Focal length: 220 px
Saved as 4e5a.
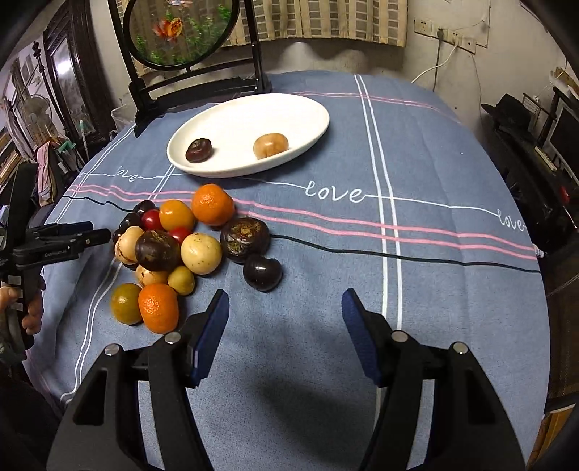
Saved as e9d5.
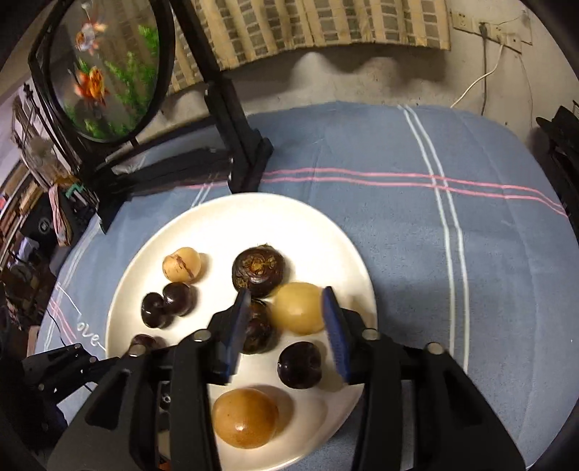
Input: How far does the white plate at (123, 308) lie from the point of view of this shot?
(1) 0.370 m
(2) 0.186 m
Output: 2
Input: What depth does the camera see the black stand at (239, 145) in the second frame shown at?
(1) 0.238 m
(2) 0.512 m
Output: 1
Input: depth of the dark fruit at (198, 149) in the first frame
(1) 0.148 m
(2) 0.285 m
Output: 2
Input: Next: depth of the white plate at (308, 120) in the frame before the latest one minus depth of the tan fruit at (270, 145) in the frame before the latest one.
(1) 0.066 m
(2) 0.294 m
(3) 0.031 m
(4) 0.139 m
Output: 1
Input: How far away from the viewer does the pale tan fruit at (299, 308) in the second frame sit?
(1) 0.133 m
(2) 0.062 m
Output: 1
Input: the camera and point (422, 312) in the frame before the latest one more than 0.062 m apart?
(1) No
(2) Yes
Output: 2
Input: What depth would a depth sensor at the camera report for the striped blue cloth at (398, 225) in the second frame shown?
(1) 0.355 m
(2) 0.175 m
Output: 2
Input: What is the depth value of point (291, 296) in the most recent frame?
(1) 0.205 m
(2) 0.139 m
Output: 2
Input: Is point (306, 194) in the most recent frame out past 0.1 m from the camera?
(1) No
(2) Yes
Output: 2
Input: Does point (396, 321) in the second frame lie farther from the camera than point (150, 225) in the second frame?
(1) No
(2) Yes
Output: 1
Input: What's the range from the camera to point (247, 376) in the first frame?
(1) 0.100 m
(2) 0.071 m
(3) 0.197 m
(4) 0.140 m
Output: 4
